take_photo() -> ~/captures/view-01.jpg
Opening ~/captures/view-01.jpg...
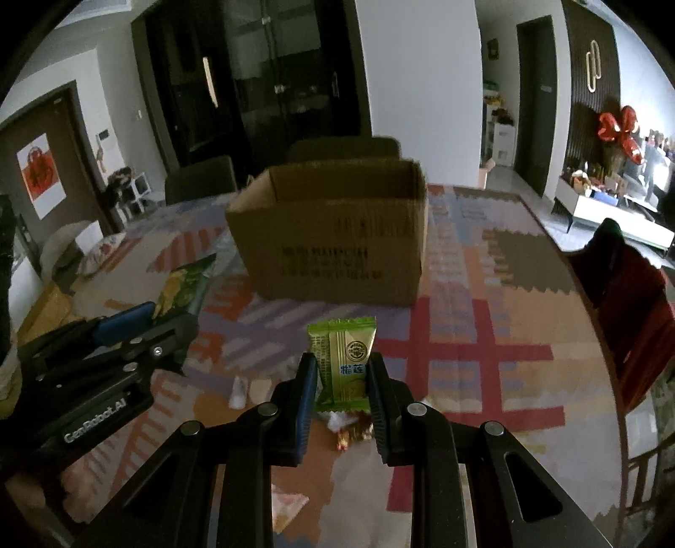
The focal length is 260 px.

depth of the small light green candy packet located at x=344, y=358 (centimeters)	11.4
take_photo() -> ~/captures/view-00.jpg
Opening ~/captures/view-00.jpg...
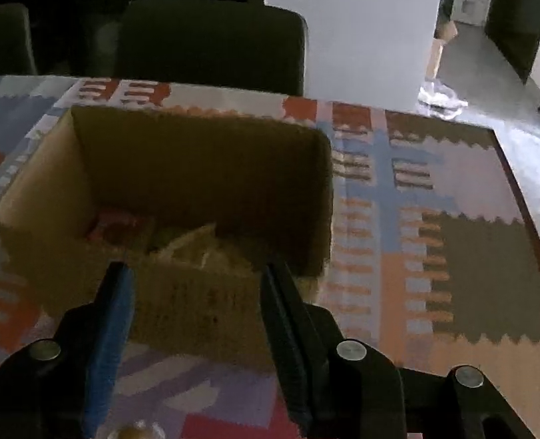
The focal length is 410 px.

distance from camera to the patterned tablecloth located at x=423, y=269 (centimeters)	42.1
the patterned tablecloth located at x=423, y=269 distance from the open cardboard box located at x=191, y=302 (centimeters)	26.9
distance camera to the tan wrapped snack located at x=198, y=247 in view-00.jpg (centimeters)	38.9
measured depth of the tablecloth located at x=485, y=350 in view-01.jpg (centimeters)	27.0
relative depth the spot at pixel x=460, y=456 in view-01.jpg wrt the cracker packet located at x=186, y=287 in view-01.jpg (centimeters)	-8.7
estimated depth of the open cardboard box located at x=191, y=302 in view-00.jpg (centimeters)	26.1
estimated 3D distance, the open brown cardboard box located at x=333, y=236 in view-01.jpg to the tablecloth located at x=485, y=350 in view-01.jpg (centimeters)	22.1
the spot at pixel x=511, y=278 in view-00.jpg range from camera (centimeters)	41.5
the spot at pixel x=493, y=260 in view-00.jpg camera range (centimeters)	43.2
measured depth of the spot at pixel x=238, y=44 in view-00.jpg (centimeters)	65.7
